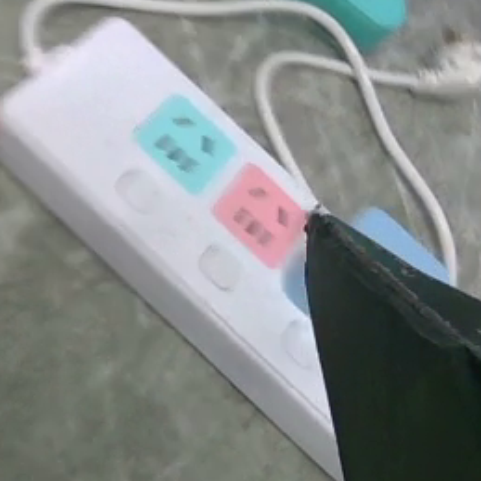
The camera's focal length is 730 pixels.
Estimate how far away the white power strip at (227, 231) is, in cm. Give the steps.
True span: about 7.9 cm
Edges: (154, 310), (284, 172)
Apparent span = sqrt((284 - 154)^2 + (310 - 172)^2) = 190 px
Distance = focal length * true span / apparent span = 730 * 7.9 / 190 = 30.4 cm
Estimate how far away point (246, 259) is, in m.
0.277
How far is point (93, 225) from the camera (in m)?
0.271
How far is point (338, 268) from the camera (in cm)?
12.4
